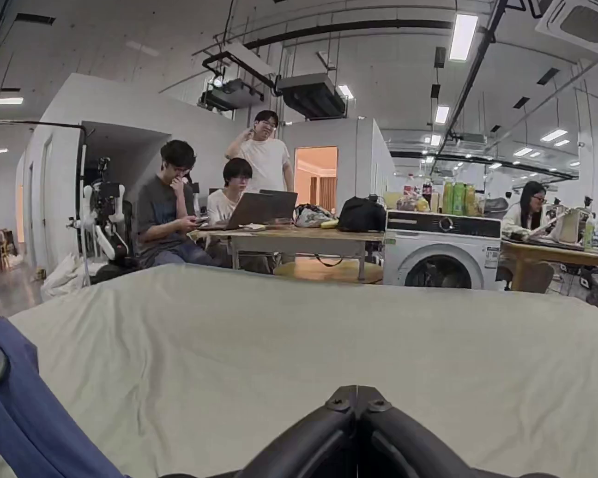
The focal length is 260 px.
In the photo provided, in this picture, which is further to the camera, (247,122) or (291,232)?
(247,122)

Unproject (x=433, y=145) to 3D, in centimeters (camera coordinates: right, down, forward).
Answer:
(402.8, -308.0, 717.1)

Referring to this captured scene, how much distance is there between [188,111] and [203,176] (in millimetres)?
1460

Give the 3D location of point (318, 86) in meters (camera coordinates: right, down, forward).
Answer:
(0.245, -3.084, 4.778)

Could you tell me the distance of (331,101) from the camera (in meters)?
5.279

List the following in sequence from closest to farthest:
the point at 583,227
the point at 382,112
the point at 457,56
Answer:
1. the point at 583,227
2. the point at 457,56
3. the point at 382,112

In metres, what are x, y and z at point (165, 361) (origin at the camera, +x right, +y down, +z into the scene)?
(-0.263, 0.216, 0.425)

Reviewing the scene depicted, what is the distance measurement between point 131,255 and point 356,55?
6575 millimetres

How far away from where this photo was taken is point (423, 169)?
7216 millimetres

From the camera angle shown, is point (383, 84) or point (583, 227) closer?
point (583, 227)

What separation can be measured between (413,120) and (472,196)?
736.7 cm

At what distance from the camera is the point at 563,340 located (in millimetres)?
363

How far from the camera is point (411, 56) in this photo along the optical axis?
543.6 centimetres

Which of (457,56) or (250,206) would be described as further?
(457,56)

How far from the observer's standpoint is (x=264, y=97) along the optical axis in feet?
19.328

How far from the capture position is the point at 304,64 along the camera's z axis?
20.196ft

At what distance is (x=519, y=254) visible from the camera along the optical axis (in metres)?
0.947

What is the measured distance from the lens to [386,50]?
537.2 centimetres

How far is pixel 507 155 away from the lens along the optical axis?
6210 mm

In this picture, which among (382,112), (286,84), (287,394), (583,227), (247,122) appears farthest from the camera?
(382,112)

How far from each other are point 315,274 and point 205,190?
4.633 m

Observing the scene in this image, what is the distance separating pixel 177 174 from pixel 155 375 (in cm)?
145.4

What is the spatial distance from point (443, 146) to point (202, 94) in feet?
22.059
